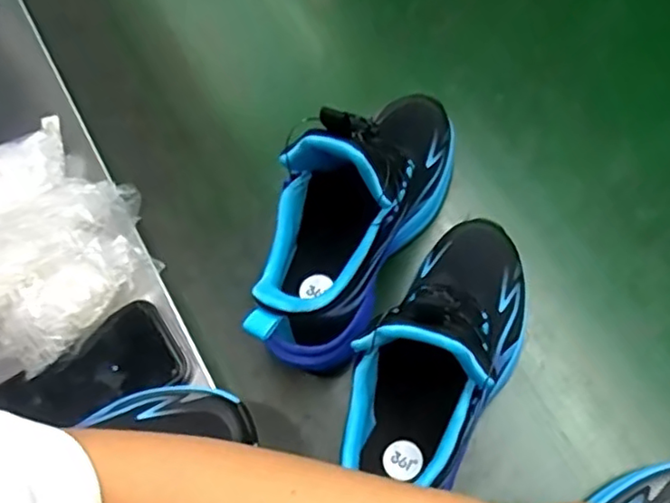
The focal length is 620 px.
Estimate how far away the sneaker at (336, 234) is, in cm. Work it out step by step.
Opposite edges: (427, 95), (270, 354)
True span across the view ≈ 21.3 cm
Span in the image = √((427 - 270)² + (354 - 95)²) = 303 px
Depth = focal length · true span / span in the image = 620 · 21.3 / 303 = 43.6 cm
